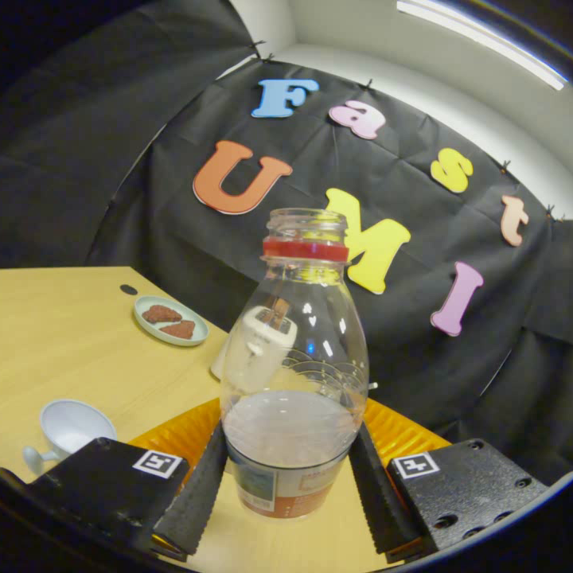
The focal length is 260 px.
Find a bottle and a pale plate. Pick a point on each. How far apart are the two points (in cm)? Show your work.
Bottle: at (294, 363), depth ≈ 8.8 cm
Pale plate: at (146, 301), depth ≈ 64.6 cm
Gap across the image ≈ 39.9 cm
Depth gap = 64.6 - 8.8 = 55.8 cm
Total distance = √(gap across the image² + depth gap²) = √(39.9² + 55.8²) = 68.6 cm
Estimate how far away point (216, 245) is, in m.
0.849
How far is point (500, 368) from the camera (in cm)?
83.4
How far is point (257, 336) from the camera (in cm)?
9.2
